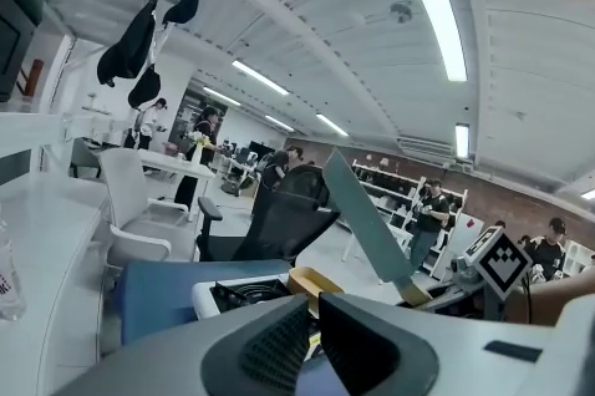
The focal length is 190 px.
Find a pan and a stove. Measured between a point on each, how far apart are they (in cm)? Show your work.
Pan: pixel (365, 217), depth: about 21.9 cm
Stove: pixel (242, 292), depth: about 44.9 cm
Difference in the image plane: about 33.1 cm
Depth difference = 44.9 - 21.9 = 23.0 cm
Straight-line distance = sqrt(difference in the image plane^2 + depth difference^2) = sqrt(33.1^2 + 23.0^2) = 40.3 cm
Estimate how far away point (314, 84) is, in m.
3.514
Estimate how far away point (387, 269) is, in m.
0.203
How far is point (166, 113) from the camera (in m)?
3.772
